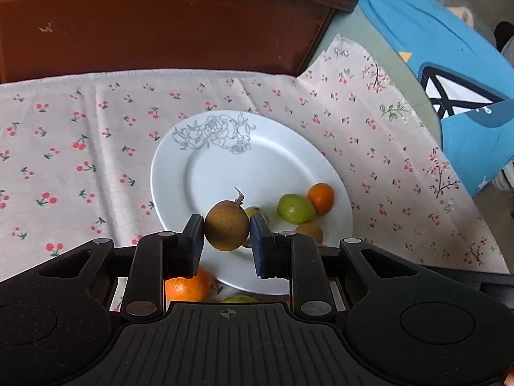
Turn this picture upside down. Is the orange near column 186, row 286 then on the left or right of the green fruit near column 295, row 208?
right
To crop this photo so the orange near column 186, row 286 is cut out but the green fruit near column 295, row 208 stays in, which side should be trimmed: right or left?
left
